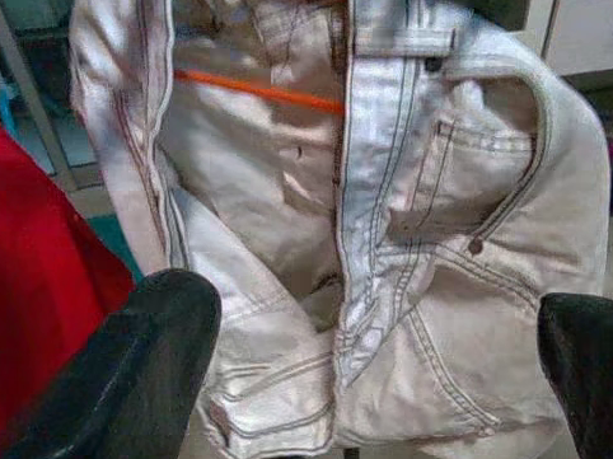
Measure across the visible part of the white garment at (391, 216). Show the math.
Real size ≈ 32.3 cm
Edge pixels: (118, 210), (607, 222)
Size in the image = √((607 − 118)² + (222 − 210)²) = 489 px
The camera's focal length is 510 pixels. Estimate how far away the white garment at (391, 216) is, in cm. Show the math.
Depth = focal length × real size / size in the image = 510 × 32.3 / 489 = 33.7 cm
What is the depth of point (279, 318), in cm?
39.8
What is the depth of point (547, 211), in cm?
30.0
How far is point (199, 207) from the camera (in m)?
0.38
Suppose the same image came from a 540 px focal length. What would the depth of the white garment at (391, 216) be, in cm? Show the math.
Depth = focal length × real size / size in the image = 540 × 32.3 / 489 = 35.7 cm
